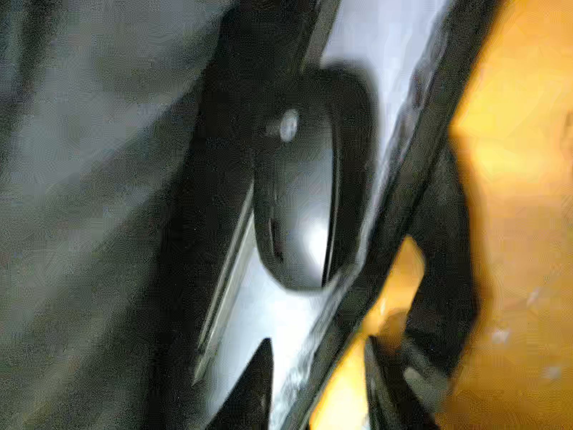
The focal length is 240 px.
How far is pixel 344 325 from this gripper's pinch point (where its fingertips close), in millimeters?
17

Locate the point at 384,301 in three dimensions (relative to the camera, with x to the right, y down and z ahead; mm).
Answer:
(38, 31, 88)

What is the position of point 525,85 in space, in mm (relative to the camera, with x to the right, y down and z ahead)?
(69, -35, 63)

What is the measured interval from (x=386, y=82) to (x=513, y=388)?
103mm

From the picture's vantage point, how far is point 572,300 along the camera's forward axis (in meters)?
0.052

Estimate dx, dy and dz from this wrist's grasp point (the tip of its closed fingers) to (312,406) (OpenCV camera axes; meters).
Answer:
(0.003, 0.031, 0.015)

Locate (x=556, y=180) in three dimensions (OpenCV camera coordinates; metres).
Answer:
(0.070, -0.008, 0.056)

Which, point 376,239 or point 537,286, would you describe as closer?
point 537,286

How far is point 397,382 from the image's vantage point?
68 mm

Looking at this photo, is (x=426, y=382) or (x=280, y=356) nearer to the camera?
(x=426, y=382)

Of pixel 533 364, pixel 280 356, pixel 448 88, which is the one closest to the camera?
pixel 533 364

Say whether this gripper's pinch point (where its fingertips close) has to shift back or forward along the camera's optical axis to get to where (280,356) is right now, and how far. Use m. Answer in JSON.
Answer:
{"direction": "forward", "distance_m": 0.034}

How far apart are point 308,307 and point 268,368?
0.127 feet

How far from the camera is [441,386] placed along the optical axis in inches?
2.78

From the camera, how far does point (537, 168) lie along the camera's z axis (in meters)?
0.059

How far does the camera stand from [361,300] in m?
0.094

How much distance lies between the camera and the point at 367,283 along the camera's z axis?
93mm

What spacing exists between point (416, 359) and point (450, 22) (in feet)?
0.357

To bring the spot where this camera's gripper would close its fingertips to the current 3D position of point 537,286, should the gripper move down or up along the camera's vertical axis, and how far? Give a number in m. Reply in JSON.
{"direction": "up", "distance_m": 0.033}

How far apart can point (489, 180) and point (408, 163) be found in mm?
25

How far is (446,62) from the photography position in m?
0.079

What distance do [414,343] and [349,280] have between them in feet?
0.100

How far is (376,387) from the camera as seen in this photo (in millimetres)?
69

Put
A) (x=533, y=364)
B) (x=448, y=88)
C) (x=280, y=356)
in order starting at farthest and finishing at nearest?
(x=280, y=356) → (x=448, y=88) → (x=533, y=364)

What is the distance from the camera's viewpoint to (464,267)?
0.229 ft

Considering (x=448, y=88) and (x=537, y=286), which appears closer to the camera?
(x=537, y=286)

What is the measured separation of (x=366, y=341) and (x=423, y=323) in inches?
0.84
